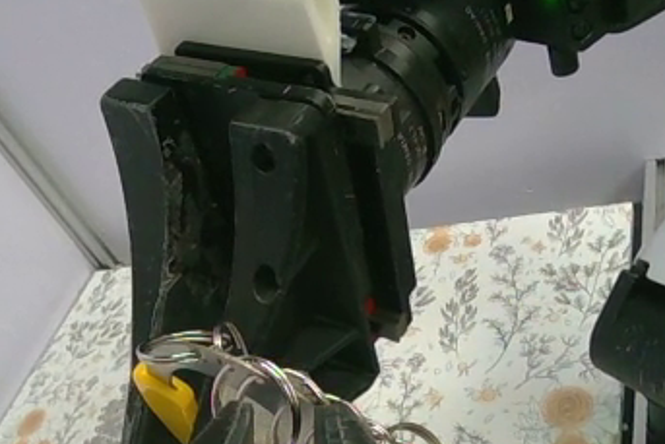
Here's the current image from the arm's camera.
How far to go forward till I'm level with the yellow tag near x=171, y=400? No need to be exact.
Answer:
approximately 3cm
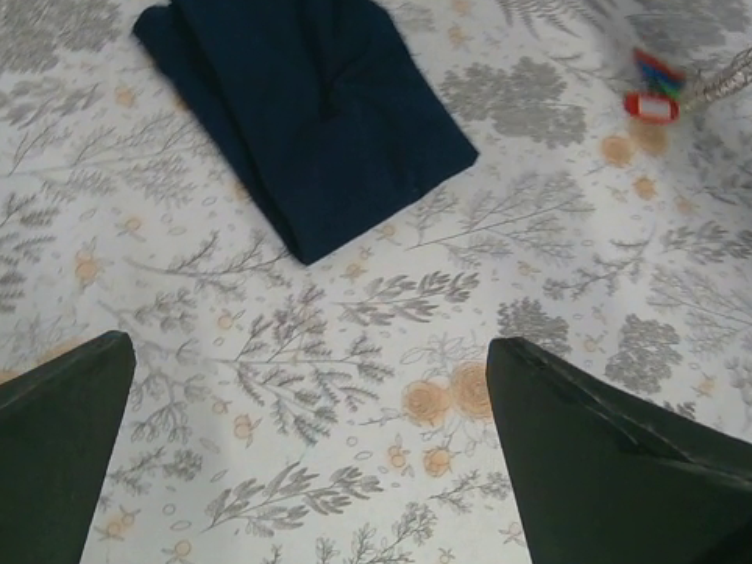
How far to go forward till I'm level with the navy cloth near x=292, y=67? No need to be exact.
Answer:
approximately 30cm
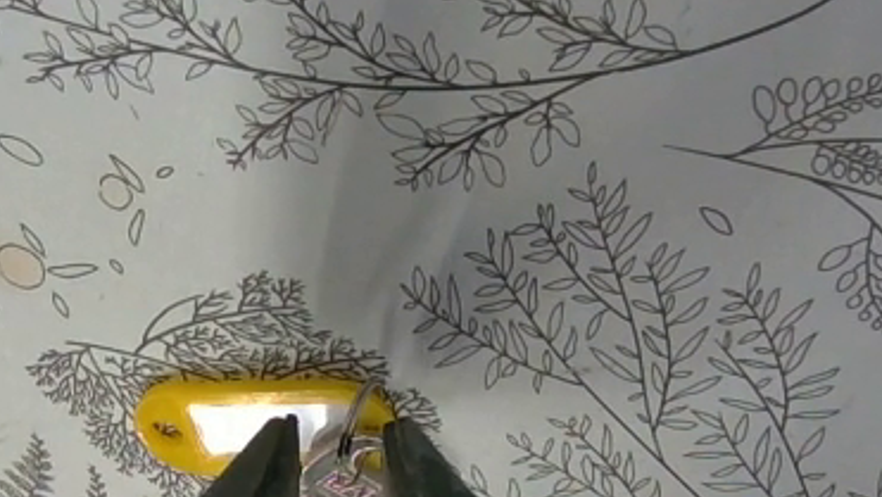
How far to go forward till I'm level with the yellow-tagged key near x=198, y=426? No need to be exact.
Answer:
approximately 1cm
